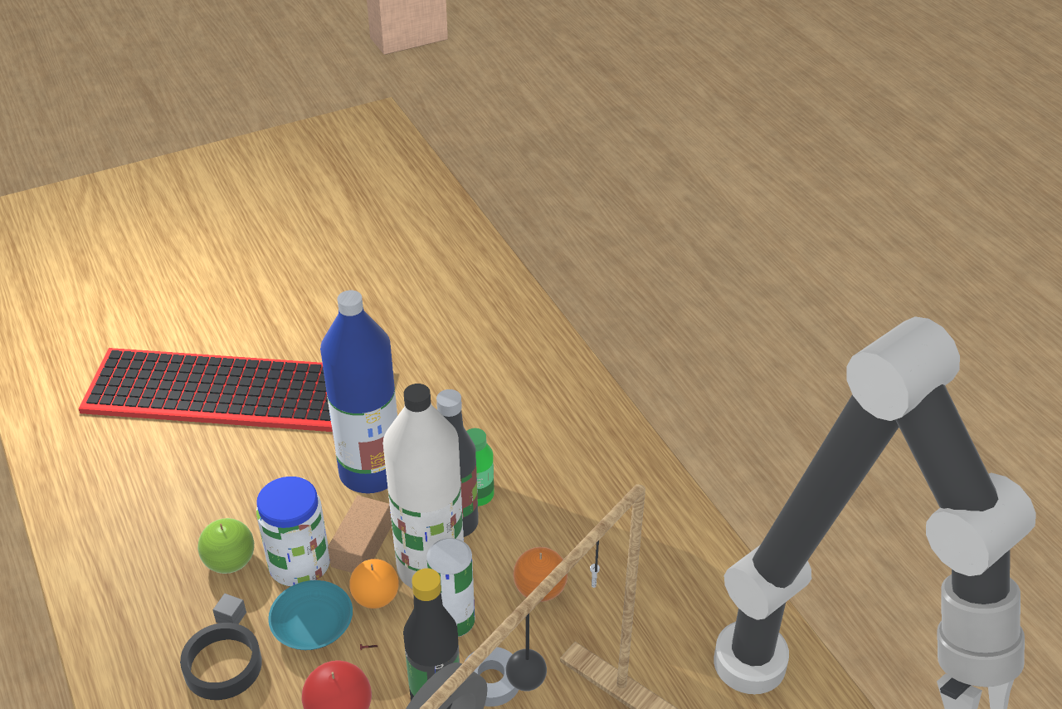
1. What's the camera's distance to the bowl at pixel 310,614?
1.59 meters
2. Estimate how far from the lens the bottle at pixel 421,481 is.
1.48 meters
3. How distant is the bowl at pixel 310,614 from the bottle at pixel 421,481?
0.26 meters
4. The point at 366,30 and the point at 363,401: which one is nearer to the camera?
the point at 363,401
5. which is deeper the jar at pixel 293,530 or the point at 95,384
the point at 95,384
6. Judging by depth only, is the point at 818,630 nearer to the viewer than the point at 356,325? (Y/N)
N
7. From the camera, how far is the point at 942,680?
1.21 meters
8. What distance is the point at 748,641 from the camera at?
1.48 meters
